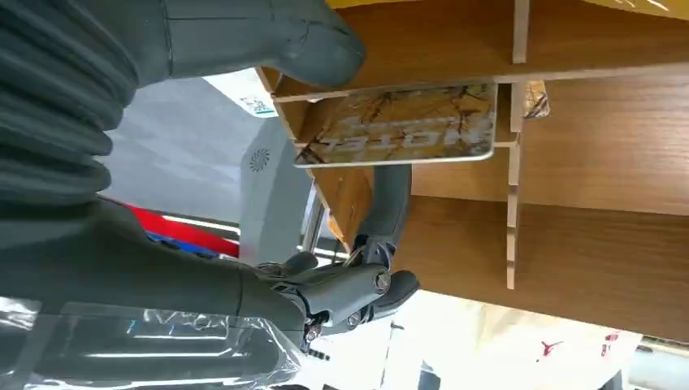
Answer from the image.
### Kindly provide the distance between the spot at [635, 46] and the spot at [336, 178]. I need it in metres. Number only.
0.142

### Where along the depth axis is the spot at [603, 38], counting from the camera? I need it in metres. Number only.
0.096

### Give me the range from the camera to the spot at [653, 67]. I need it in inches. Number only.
3.4

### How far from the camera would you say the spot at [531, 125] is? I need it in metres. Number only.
0.164

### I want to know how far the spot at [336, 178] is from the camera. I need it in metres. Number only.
0.204

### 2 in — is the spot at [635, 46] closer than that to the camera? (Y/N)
N.

